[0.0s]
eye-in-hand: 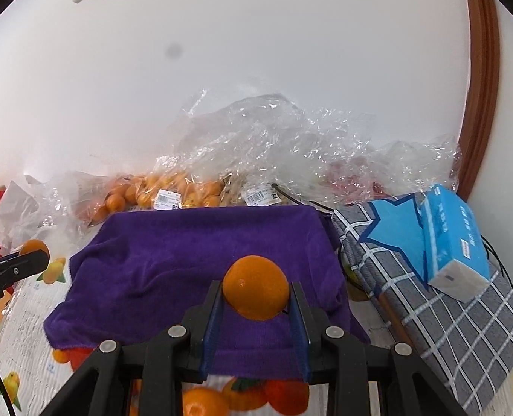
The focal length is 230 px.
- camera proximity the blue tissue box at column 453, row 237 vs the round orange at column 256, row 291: the round orange
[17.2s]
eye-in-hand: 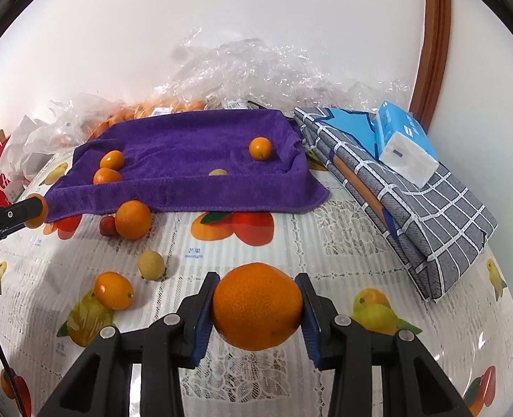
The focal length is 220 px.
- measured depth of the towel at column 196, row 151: 305 mm
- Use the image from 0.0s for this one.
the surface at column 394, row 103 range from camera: 364 mm
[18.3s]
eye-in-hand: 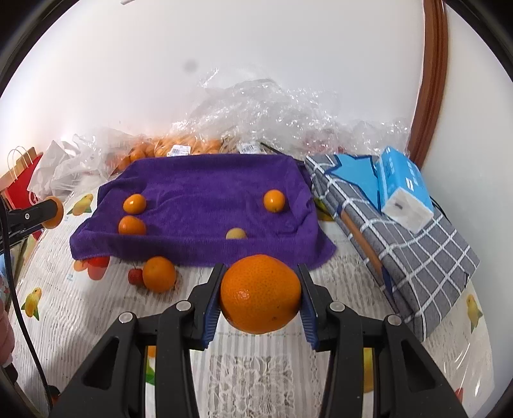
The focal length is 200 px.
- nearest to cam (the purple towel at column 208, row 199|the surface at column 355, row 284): the surface at column 355, row 284
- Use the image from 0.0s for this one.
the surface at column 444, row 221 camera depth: 225 mm
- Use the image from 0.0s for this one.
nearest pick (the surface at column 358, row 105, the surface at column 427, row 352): the surface at column 427, row 352
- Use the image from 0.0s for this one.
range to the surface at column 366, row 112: 381 mm
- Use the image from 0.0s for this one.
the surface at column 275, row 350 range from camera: 171 mm
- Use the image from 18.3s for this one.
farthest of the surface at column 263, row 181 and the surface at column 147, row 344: the surface at column 263, row 181
